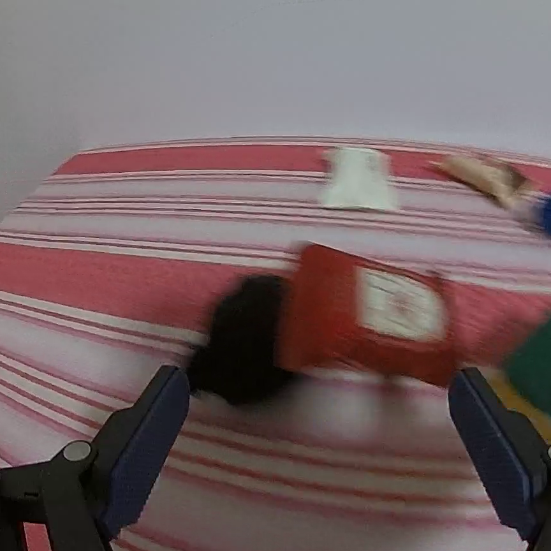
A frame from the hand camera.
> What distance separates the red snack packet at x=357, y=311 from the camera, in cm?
14.4
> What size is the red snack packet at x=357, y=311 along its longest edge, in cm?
6.7
